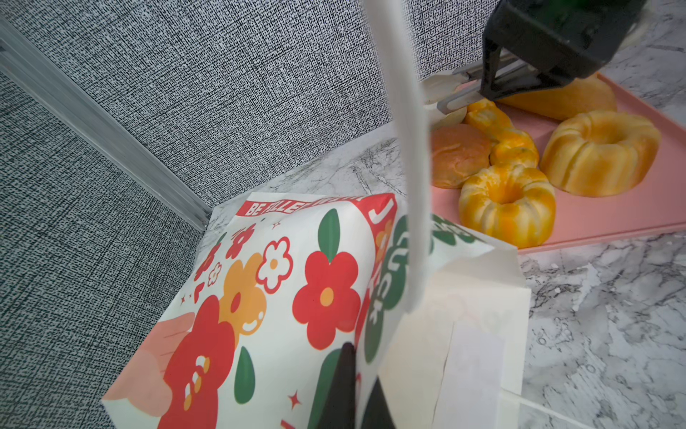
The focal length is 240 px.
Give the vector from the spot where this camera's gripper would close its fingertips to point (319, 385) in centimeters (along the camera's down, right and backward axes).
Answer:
(1.7, -1.4, -1.1)

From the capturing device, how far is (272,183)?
51.8 centimetres

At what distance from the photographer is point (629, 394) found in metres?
0.17

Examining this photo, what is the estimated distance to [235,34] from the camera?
402 millimetres

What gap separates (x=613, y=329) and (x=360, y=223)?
225 millimetres

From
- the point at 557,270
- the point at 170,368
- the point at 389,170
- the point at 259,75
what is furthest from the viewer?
the point at 259,75

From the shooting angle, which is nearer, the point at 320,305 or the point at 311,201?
the point at 320,305

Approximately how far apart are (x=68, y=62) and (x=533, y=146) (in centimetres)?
69.3

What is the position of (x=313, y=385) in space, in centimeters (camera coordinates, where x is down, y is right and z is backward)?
(6.9, -1.8, -10.7)

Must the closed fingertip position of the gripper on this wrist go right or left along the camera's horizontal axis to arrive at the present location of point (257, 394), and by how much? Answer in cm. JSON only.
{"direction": "left", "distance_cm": 4.9}

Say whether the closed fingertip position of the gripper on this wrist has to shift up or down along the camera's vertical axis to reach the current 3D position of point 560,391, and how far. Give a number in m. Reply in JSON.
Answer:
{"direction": "down", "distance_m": 0.069}

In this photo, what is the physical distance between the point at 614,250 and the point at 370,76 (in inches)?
17.46

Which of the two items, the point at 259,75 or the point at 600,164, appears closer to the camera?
the point at 600,164

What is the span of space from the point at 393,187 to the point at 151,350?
0.32m

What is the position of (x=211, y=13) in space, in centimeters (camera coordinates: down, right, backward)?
(-30.7, -22.6, -37.8)

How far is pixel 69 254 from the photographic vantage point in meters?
0.34

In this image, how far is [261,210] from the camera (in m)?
0.24

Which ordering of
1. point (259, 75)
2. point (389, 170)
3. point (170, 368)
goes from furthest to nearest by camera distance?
point (259, 75), point (389, 170), point (170, 368)

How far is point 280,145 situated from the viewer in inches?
20.92

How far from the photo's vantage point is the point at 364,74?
47.6cm

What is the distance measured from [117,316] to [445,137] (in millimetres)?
545

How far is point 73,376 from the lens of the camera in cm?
30.1

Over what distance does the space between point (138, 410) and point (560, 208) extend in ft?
1.29

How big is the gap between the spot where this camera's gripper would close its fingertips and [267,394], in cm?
5.9

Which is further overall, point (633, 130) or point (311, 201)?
point (633, 130)

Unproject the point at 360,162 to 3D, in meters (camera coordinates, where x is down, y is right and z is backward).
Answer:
(-0.101, 0.012, -0.448)

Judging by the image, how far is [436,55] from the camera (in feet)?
1.56
